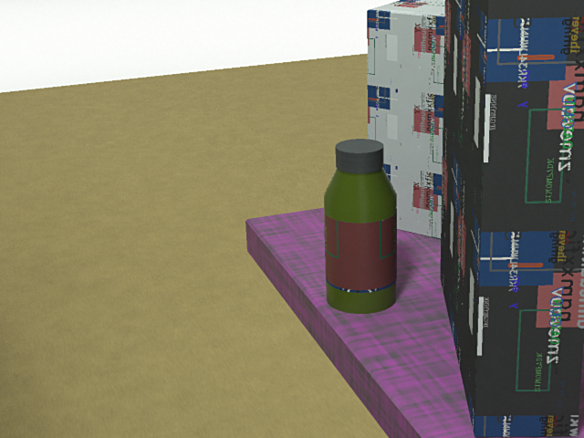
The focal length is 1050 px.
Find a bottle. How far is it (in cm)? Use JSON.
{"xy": [360, 230], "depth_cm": 65.0}
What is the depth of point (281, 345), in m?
2.39
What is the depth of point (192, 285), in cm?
270.8
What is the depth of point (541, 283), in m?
0.50
